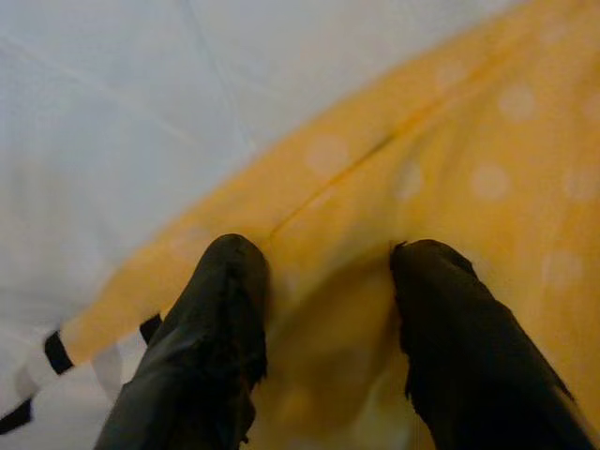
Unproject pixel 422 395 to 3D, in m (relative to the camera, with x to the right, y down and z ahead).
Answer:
(0.025, 0.035, 0.078)

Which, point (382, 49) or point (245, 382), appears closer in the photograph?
point (245, 382)

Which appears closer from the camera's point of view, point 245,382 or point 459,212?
point 245,382

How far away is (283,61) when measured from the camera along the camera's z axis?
104mm

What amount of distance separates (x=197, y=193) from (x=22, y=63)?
0.059 meters

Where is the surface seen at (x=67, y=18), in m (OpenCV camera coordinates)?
(-0.065, -0.058, 0.106)

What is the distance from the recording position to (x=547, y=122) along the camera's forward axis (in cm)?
10.0

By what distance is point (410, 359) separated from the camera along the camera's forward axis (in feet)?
0.278

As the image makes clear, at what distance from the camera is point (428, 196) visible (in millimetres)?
101

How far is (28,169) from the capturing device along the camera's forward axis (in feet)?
0.339

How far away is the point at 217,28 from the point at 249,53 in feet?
0.041

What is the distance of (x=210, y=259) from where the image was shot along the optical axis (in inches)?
3.51

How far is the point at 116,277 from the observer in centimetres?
10.9

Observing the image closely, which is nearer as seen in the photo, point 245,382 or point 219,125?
point 245,382

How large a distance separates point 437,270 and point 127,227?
0.084 meters

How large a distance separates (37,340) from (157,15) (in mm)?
101

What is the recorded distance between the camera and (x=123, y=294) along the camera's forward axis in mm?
109

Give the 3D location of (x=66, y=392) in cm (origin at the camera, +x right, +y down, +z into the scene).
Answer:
(-6.7, 4.9, 11.0)

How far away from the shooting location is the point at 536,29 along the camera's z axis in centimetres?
10.1

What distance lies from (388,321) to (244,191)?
0.052 metres
